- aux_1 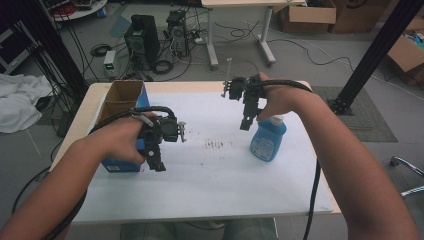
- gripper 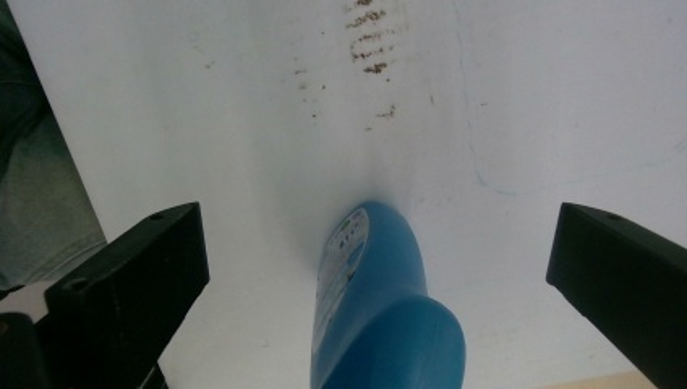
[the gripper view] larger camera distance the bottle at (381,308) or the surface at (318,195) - The surface at (318,195)
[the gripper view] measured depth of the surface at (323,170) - 272 mm
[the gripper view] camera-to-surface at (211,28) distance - 244 mm
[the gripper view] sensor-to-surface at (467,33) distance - 248 mm
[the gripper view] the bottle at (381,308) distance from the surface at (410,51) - 186 mm
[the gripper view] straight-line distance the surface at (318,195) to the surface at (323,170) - 20 mm
